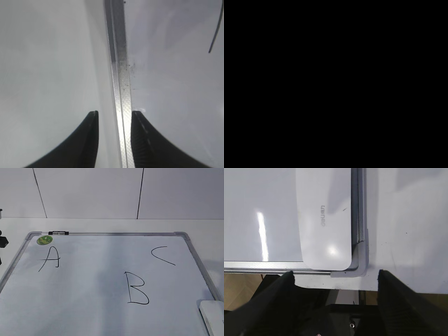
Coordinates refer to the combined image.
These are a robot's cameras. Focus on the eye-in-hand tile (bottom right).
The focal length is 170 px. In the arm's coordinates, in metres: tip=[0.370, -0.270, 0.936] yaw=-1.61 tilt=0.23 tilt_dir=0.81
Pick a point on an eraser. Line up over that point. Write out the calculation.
Eraser: at (323, 217)
Spot straight below the gripper: (346, 249)
Error right in the image ≈ -0.025 m
Error up in the image ≈ 0.036 m
Image right, in the arm's axes = (cos(yaw), sin(yaw)) = (cos(-1.61), sin(-1.61)) = (-0.039, -0.999)
Image up, in the arm's axes = (-sin(yaw), cos(yaw)) = (0.999, -0.039)
Move = error right × image right + error up × image up = -0.025 × (-0.039, -0.999) + 0.036 × (0.999, -0.039) = (0.037, 0.024) m
New position = tip + move = (0.370, -0.270) + (0.037, 0.024) = (0.407, -0.246) m
Length of the move = √(0.037² + 0.024²) = 0.044 m
Lined up already (within 0.02 m)? 0.044 ≥ 0.02, so no
